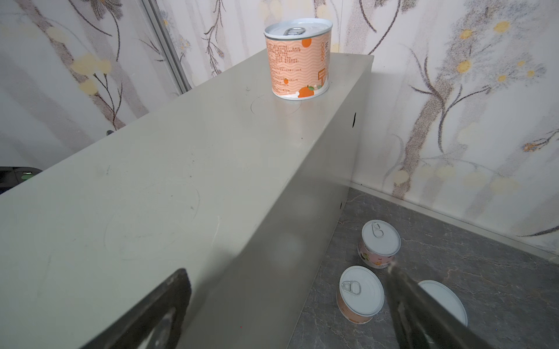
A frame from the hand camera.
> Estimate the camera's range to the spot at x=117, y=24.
574 millimeters.
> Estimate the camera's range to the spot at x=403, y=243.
458 millimeters.
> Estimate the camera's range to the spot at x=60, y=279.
112 millimeters.
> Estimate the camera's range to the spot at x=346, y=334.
355 millimeters.
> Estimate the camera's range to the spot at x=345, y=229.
496 millimeters.
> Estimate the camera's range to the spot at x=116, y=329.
60 millimeters.
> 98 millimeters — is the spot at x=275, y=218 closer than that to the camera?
No.
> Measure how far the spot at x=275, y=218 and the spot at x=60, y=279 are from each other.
127 millimeters.
